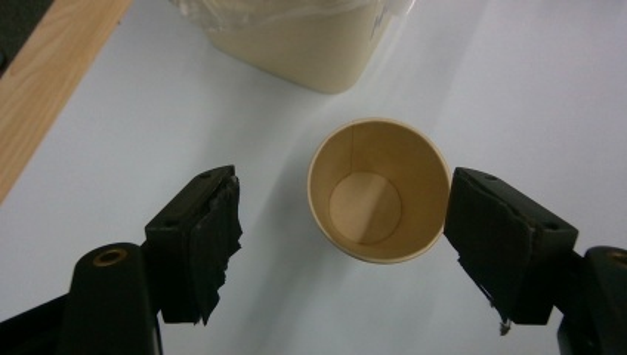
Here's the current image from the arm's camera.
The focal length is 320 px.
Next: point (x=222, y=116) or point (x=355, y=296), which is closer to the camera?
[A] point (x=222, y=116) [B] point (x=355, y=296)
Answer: B
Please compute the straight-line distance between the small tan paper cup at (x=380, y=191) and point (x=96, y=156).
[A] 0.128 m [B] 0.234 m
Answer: B
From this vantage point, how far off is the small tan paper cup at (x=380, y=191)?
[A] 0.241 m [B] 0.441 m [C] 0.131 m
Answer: A
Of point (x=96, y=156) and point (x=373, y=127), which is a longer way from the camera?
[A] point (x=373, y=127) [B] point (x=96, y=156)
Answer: B
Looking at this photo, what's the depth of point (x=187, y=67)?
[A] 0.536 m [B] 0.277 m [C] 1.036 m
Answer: B
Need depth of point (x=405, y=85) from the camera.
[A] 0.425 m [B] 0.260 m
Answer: B
